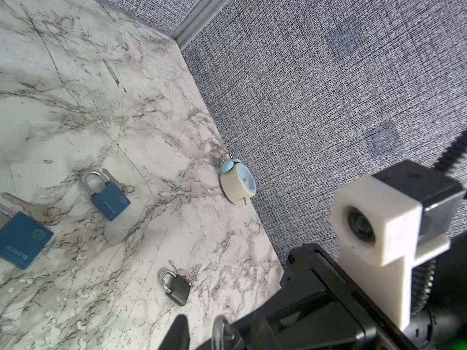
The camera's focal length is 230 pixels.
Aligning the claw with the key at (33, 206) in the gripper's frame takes 182 millimeters to the left and 24 millimeters down.
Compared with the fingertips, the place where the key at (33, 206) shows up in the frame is higher.
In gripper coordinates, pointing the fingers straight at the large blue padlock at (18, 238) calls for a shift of 173 millimeters to the left and 33 millimeters down.
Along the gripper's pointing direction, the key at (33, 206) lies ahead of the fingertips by 141 millimeters.
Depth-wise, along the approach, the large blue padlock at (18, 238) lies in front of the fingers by 104 millimeters.
